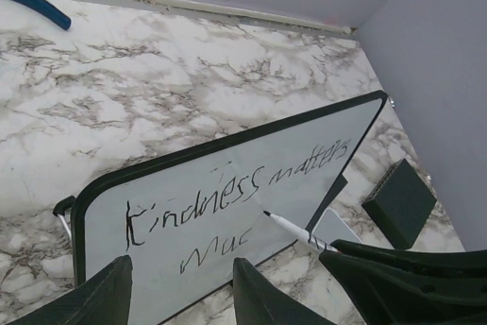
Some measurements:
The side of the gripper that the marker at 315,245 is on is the right.
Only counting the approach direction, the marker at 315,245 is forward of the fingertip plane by 9.8cm.
